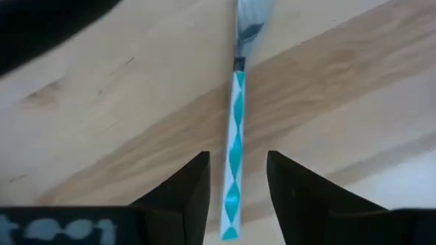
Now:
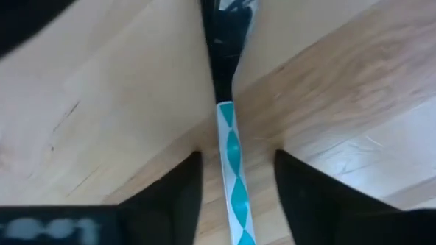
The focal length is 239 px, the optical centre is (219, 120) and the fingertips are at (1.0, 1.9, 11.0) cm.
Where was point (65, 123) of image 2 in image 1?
[119, 71]
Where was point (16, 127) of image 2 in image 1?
[78, 70]
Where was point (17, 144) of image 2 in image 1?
[74, 83]
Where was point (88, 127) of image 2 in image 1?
[133, 78]
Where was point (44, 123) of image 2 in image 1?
[102, 71]
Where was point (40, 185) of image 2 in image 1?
[78, 123]
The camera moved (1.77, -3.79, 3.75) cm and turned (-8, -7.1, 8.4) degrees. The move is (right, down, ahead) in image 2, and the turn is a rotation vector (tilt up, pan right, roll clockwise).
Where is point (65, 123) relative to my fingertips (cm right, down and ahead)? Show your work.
Match in image 1: (119, 71)
Lens distortion: small
Corrected for the turn = (119, 71) rotated by (8, 7.1, -8.4) degrees = (141, 51)
Parallax in x = 141 - 65 = 76 px
Pixels from centre = 141 - 219 = -78 px
Depth = (focal length × move right - pixels from centre × move ahead) / parallax = (239 × 1.77 - (-78) × 3.75) / 76 = (423.03 - (-292.5)) / 76 = 715.53 / 76 = 9.4 cm
Right of the camera = (x - centre x) × depth / focal length = (65 - 219) × 9.4 / 239 = -6.1 cm
Down from the camera = (y - centre y) × depth / focal length = (123 - 120) × 9.4 / 239 = 0.1 cm
From the fingertips = (right, down, depth) - fingertips = (-6.1, 0.1, 9.4) - (1.0, 1.9, 11.0) = (-7.1, -1.8, -1.6) cm
Would the fingertips close on that exact spot? no
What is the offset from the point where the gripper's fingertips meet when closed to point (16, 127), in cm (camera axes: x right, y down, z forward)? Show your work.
Match in image 1: (78, 70)
Lens distortion: small
Corrected for the turn = (78, 70) rotated by (8, 7.1, -8.4) degrees = (104, 57)
Parallax in x = 104 - 16 = 88 px
Pixels from centre = 104 - 219 = -115 px
Depth = (focal length × move right - pixels from centre × move ahead) / parallax = (239 × 1.77 - (-115) × 3.75) / 88 = (423.03 - (-431.25)) / 88 = 854.28 / 88 = 9.7 cm
Right of the camera ≈ -8.4 cm
Down from the camera ≈ 0.3 cm
From the fingertips = (right, down, depth) - fingertips = (-8.4, 0.3, 9.7) - (1.0, 1.9, 11.0) = (-9.4, -1.6, -1.3) cm
Would the fingertips close on that exact spot? no
